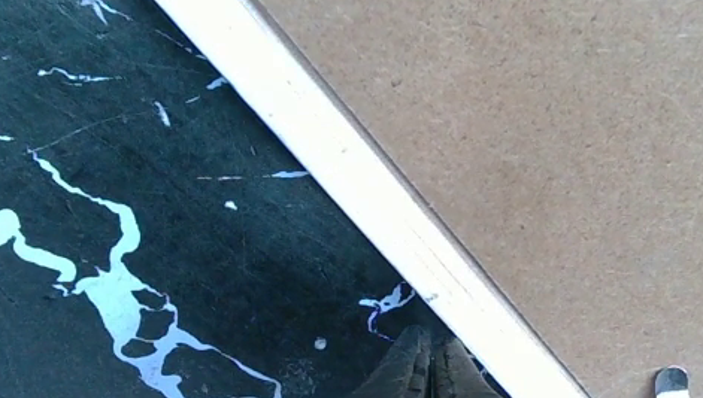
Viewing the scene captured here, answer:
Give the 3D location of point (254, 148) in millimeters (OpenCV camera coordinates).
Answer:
(-19, -10, 137)

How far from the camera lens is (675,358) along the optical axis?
18.0 cm

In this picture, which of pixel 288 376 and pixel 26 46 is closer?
pixel 26 46

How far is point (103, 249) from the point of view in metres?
0.14

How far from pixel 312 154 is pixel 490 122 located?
4.3 centimetres

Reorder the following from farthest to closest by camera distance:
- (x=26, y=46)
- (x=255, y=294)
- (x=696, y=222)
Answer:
(x=696, y=222) > (x=255, y=294) > (x=26, y=46)

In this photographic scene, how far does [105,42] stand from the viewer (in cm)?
12.6

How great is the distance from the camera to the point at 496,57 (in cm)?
14.6

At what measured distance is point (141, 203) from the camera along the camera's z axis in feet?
0.44

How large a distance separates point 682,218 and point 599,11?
0.06 m

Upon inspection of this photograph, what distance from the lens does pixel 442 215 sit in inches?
6.18

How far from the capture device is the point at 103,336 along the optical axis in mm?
140

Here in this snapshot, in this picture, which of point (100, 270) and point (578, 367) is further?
point (578, 367)

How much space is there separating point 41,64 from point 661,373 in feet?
0.58

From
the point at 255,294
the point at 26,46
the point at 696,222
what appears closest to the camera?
the point at 26,46

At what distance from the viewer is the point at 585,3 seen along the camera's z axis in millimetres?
143

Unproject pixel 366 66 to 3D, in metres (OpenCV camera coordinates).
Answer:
(0.004, -0.028, 0.143)

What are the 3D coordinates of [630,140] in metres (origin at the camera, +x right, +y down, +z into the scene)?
(0.070, -0.015, 0.156)

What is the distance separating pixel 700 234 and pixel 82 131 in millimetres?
152

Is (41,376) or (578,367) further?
(578,367)

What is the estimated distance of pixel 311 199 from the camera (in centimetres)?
14.3

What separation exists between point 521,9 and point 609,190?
5.2 centimetres

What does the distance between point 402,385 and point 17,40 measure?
89 millimetres
